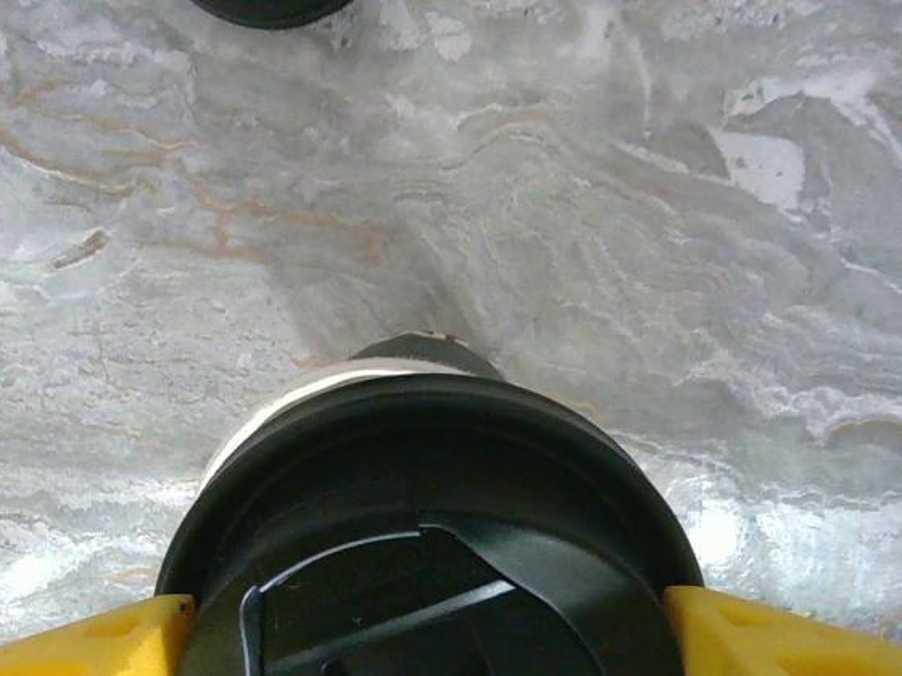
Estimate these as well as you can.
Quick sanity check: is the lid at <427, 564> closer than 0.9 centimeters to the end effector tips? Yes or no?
No
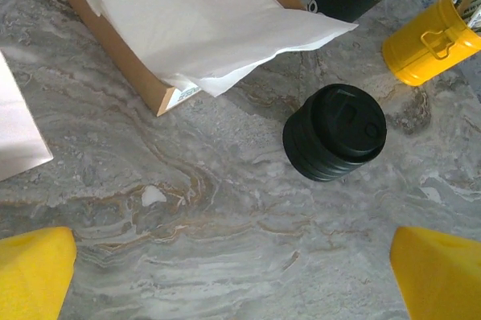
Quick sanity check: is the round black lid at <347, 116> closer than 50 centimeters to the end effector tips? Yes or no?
Yes
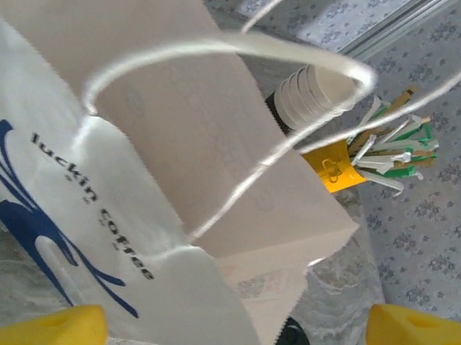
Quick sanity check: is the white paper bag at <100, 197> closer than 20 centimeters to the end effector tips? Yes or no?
Yes
